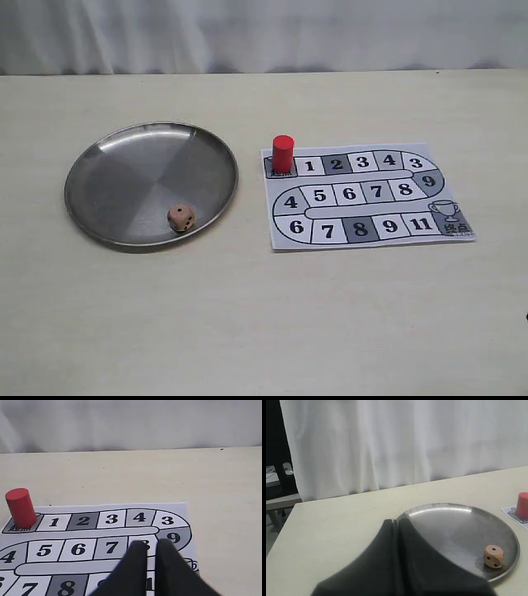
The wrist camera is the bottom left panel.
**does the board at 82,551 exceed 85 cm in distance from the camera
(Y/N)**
N.

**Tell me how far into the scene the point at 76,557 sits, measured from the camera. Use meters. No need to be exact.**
0.41 m.

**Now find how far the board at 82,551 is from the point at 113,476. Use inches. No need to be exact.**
9 in.

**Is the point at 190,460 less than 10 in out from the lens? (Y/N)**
N.

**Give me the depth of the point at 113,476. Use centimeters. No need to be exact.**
60 cm.

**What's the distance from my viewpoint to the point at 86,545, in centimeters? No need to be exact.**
43 cm.

